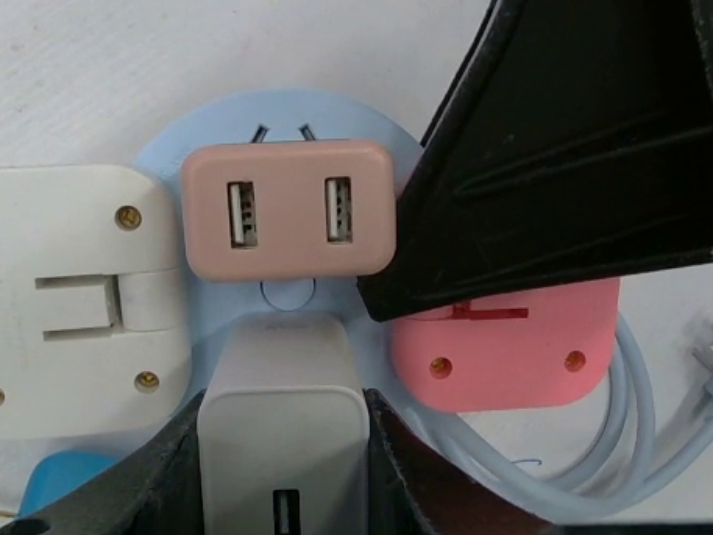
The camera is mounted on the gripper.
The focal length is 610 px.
How far into the scene is the point at (108, 25), counting from the camera, in millimetres? -> That's 273mm.
How far away from the viewer does the point at (297, 471) sit, in millimetres? -> About 108mm.
How far away does the point at (337, 231) sit from the point where this was shot, in millimetres? -> I'd estimate 116mm.
Out of the point at (141, 55) and the point at (485, 181), which one is the farther away? -> The farther one is the point at (141, 55).
what is distance of the point at (161, 342) to the camera
(in millimetres) -> Estimated at 141mm.
